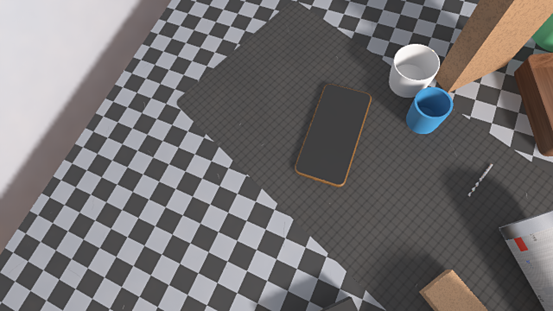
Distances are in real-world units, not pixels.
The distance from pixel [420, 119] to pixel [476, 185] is 114 millimeters.
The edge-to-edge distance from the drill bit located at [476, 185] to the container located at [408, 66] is 135 millimeters.
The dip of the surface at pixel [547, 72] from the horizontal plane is 2°.
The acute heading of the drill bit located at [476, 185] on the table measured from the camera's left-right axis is 49°.
